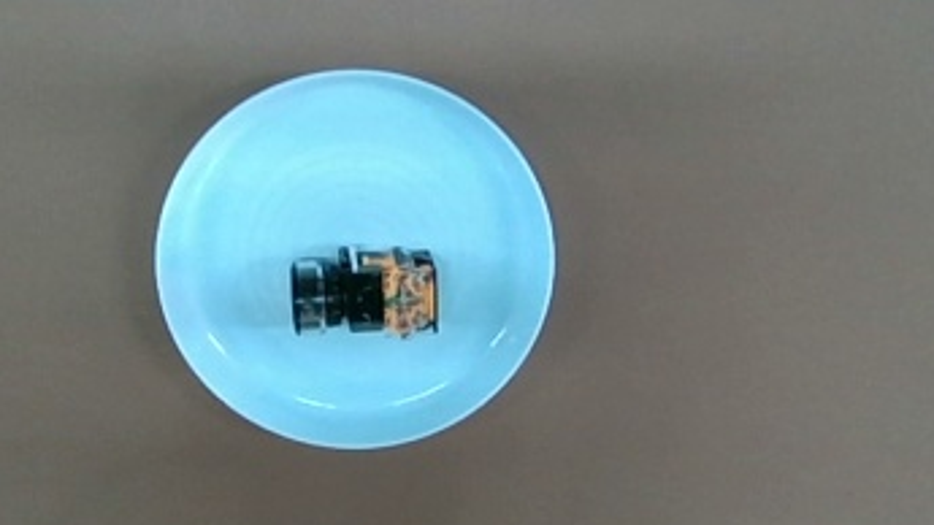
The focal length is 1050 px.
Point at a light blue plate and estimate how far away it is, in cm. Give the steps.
Location: (339, 158)
Opposite edges: (217, 396), (491, 122)
Size in the image = sqrt((491 - 217)^2 + (396 - 122)^2) = 387 px
Real size ≈ 18.4 cm
Depth = focal length * real size / size in the image = 1050 * 18.4 / 387 = 49.9 cm
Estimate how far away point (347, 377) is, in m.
0.524
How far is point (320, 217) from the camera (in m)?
0.496
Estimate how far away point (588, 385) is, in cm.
53.1
